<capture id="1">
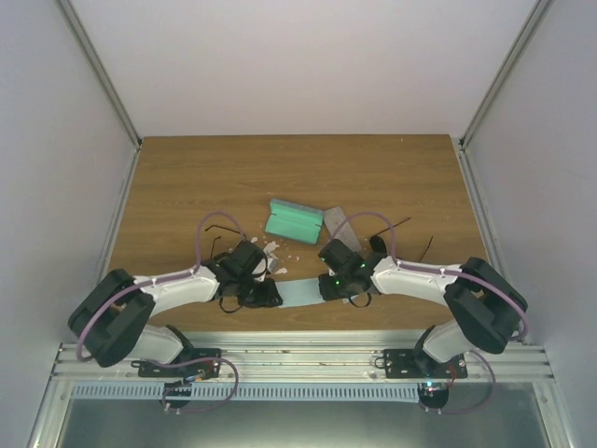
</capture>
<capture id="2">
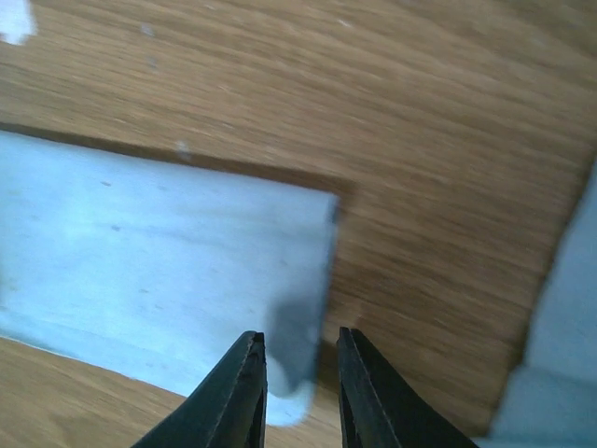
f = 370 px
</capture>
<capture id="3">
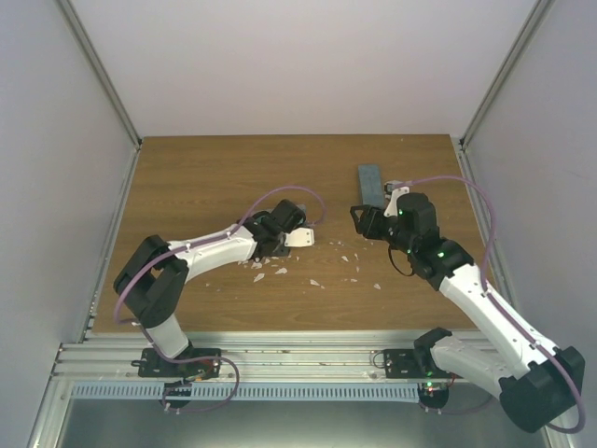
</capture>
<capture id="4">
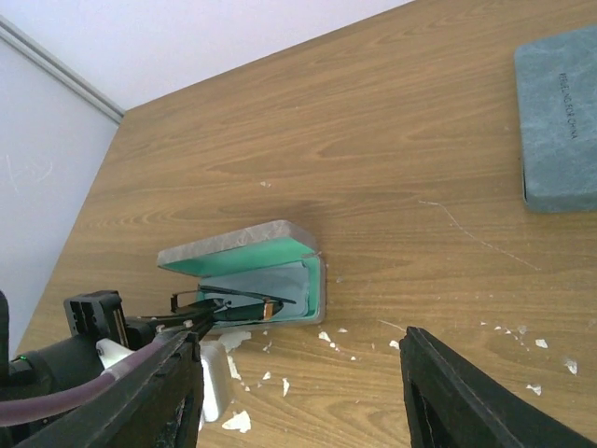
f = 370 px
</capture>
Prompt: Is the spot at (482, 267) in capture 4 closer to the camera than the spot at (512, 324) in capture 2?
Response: no

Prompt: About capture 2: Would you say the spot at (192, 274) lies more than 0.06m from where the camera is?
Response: yes

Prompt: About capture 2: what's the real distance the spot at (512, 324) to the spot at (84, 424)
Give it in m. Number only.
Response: 0.147

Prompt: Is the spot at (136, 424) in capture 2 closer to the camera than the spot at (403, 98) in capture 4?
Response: yes

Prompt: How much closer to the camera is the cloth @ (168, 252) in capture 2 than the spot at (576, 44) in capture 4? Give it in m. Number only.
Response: 0.193

